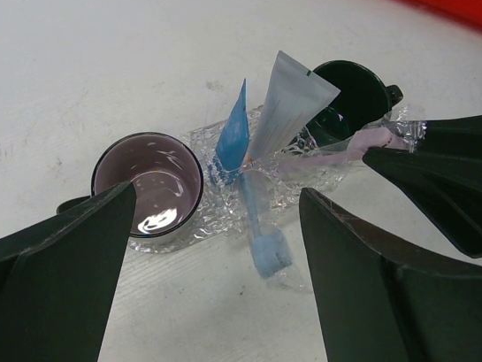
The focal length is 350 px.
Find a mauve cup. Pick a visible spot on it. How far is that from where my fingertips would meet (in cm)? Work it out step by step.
Where the fingertips would meet: pixel (215, 193), depth ≈ 14.9 cm
Mauve cup: pixel (163, 169), depth ≈ 35.7 cm
Forward = object depth - fingertip depth = 35.7 - 14.9 = 20.8 cm
Right of the fingertips ≈ -6.1 cm
Down from the fingertips ≈ -0.1 cm
Distance = sqrt(forward^2 + right^2 + down^2) = sqrt(20.8^2 + (-6.1)^2 + (-0.1)^2) = 21.7 cm
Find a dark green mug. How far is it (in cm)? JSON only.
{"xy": [363, 101], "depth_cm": 37.0}
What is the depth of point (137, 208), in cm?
34.7
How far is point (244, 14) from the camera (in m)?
0.467
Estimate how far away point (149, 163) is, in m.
0.342
